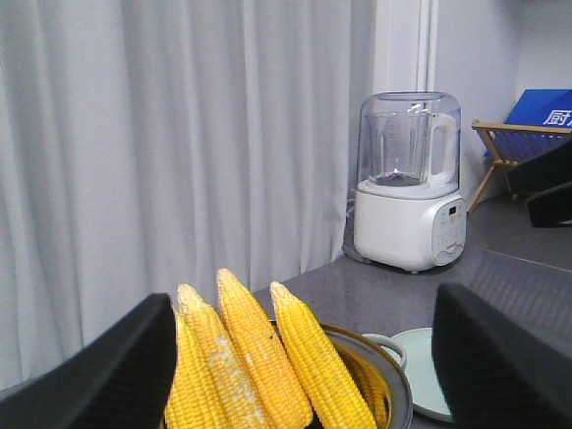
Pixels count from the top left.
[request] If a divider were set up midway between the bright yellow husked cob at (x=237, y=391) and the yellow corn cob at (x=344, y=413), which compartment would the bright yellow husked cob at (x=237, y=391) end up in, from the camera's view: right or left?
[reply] Left
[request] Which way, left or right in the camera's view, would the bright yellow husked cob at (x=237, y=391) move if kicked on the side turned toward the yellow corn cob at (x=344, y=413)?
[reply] Left
